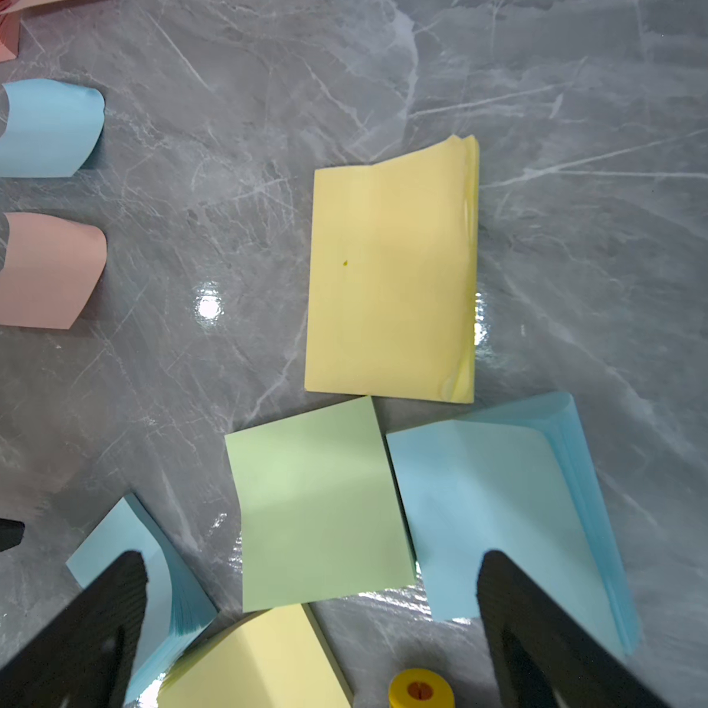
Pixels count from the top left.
Input: Holding the gripper in place, does the blue page at (55, 121) have to shift left to align with it horizontally?
Output: No.
Input: Would the gripper's fingertips pass the green page at (326, 547) on a forward move of 10 cm?
Output: Yes.
Input: Name the horizontal side of the top yellow page at (393, 269), as seen in the picture, where the gripper is.
Output: left
Input: Moving the green page at (326, 547) horizontally to reach the blue page at (55, 121): right or left?
Output: left
Input: In the image, is the top yellow page at (393, 269) down or up with respect to the blue page at (55, 121)?
Output: down
